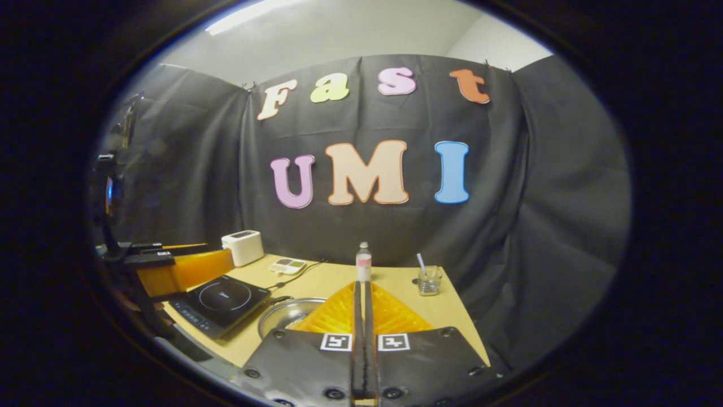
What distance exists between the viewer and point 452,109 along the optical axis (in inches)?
28.42

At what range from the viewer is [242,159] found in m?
0.98

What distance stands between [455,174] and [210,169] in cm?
137.4

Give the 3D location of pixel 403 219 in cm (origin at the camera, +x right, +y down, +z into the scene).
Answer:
(19.7, 6.0, 86.4)

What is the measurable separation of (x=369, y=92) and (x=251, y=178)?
0.91 metres

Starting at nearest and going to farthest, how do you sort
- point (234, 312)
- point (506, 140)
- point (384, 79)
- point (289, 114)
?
point (234, 312) < point (506, 140) < point (384, 79) < point (289, 114)

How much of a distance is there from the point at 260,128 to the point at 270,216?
0.65m

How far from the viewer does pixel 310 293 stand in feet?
2.05

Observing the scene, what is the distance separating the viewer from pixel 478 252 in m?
0.81

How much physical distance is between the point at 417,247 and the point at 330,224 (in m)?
0.47

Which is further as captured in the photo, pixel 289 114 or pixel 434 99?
pixel 289 114

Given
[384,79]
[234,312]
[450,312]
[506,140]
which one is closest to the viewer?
[234,312]

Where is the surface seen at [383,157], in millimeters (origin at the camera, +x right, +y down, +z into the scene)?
(100, -274, 834)

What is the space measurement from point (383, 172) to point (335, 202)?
292mm

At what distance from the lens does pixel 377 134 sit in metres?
0.82

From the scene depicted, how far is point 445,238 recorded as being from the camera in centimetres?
83.6

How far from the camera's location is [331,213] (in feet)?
3.02

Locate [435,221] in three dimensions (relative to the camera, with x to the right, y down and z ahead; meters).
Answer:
(0.356, 0.073, 0.836)

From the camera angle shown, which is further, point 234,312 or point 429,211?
point 429,211

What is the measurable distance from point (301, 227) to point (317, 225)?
9.7 cm

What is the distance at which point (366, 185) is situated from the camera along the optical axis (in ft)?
2.85

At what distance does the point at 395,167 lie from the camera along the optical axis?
0.83m
